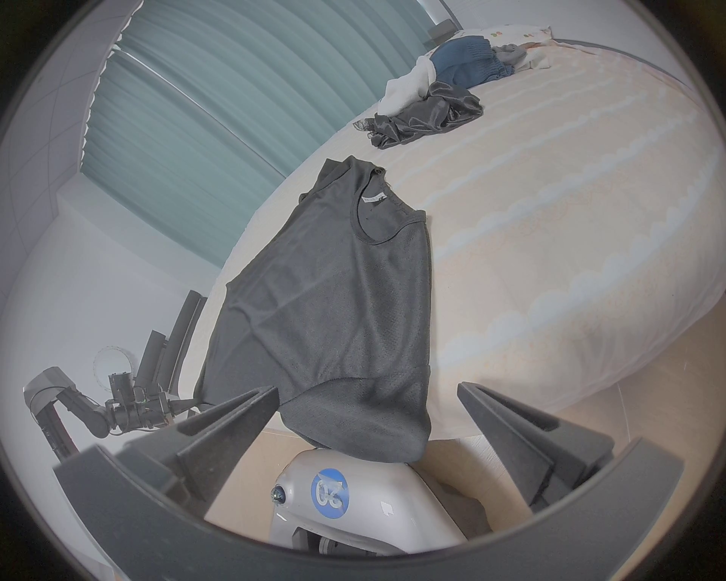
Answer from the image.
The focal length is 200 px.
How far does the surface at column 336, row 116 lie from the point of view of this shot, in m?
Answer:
~1.170 metres
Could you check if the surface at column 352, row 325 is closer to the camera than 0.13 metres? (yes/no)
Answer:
no
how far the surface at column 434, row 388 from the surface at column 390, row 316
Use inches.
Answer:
~2.5 inches
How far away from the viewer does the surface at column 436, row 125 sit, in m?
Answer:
~0.243 metres
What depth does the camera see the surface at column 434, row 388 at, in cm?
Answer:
~11.8 centimetres
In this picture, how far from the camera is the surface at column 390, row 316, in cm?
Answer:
~15.5 centimetres
